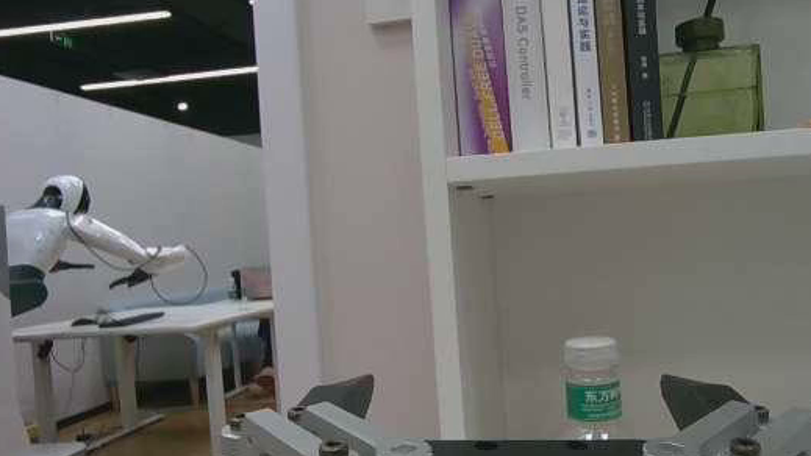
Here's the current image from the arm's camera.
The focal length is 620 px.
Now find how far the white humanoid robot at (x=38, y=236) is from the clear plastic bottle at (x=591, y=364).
2628 mm.
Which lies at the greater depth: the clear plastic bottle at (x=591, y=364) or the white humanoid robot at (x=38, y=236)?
The white humanoid robot.
